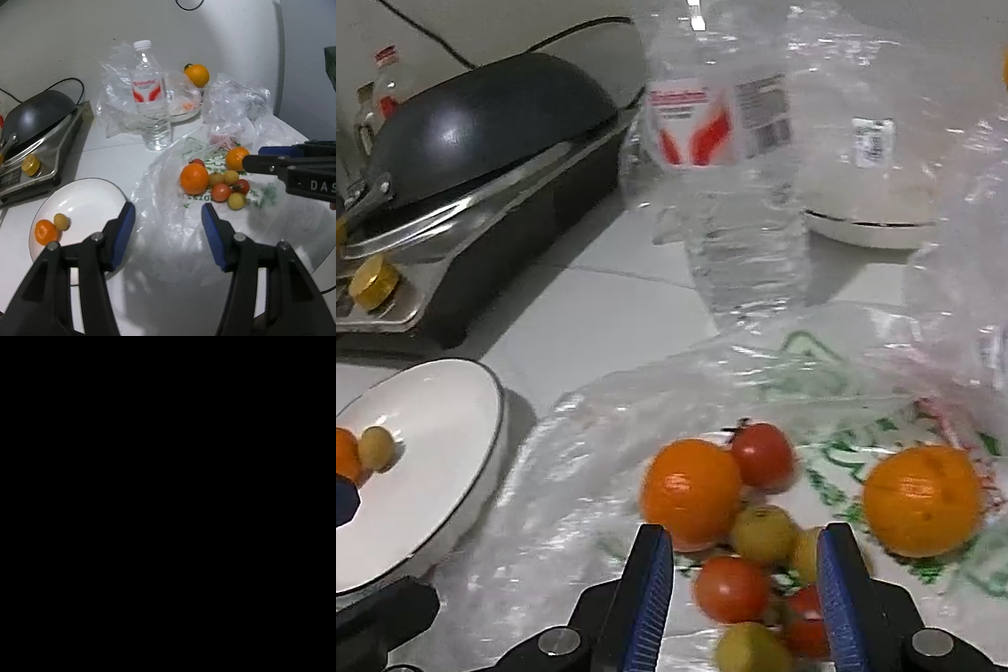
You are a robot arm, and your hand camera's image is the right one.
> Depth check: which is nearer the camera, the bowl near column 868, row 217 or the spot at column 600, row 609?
the spot at column 600, row 609
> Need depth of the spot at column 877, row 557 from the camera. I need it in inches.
roughly 7.4 in
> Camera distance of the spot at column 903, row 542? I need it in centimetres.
roughly 16.7 cm
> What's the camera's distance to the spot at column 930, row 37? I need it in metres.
roughly 0.457 m
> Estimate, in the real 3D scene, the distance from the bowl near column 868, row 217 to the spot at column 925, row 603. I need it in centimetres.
roughly 24.5 cm
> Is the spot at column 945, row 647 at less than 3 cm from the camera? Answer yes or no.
no
